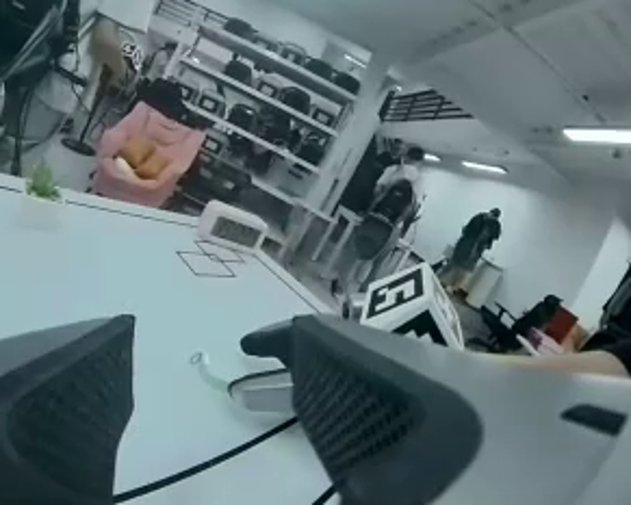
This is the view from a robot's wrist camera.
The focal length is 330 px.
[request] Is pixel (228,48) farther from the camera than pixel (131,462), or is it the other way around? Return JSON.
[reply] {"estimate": "pixel (228,48)"}
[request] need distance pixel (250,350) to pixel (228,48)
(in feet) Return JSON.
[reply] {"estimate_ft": 11.8}
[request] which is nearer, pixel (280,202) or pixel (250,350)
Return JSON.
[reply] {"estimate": "pixel (250,350)"}
